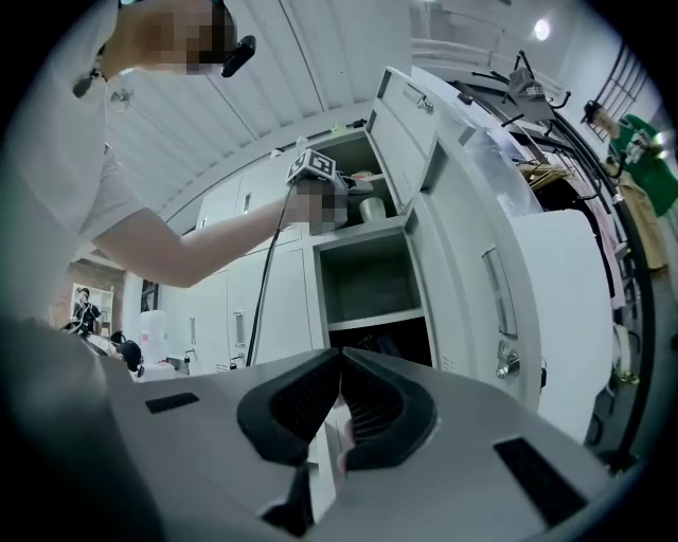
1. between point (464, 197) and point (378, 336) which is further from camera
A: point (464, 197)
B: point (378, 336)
B
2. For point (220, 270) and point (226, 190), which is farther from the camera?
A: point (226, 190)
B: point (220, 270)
A
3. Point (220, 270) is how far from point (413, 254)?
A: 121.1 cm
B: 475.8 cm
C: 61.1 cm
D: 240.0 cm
C
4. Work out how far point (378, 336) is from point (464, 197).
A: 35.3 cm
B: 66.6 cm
A
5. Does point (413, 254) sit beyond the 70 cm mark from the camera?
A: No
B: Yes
A
